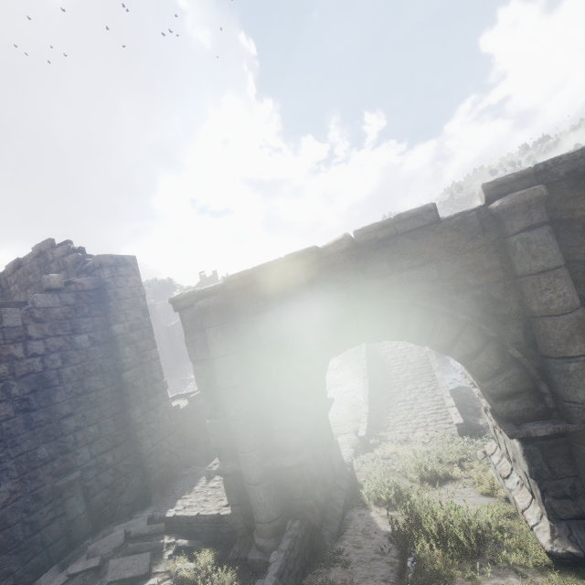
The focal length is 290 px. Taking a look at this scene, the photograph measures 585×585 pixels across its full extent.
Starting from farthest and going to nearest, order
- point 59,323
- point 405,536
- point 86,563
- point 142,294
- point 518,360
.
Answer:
point 142,294, point 59,323, point 86,563, point 405,536, point 518,360

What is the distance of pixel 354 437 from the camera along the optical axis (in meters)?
12.4

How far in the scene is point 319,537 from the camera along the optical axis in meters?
5.62

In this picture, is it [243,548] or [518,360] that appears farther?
[243,548]

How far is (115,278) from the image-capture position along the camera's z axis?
9.21 m

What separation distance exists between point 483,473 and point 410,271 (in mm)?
6177

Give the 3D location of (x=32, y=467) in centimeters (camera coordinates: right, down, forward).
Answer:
(-584, 393, 657)

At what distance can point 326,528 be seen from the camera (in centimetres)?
580

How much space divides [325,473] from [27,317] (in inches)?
321

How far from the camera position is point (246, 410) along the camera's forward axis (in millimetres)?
5777

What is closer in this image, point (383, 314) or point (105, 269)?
point (383, 314)

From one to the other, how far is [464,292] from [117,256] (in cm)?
976

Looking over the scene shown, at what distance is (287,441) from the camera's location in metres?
5.77

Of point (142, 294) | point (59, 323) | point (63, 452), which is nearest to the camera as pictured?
point (63, 452)

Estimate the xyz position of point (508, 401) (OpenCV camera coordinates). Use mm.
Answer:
(3407, 1721, 4609)

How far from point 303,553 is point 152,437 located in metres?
5.82

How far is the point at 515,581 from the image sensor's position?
159 inches

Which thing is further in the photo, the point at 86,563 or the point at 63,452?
the point at 63,452

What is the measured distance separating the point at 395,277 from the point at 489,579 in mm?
4562

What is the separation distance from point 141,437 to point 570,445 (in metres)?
9.80

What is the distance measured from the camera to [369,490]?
7.38m

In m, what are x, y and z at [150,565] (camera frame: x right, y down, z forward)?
(-2.89, 5.54, 5.94)

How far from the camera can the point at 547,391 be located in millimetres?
4379
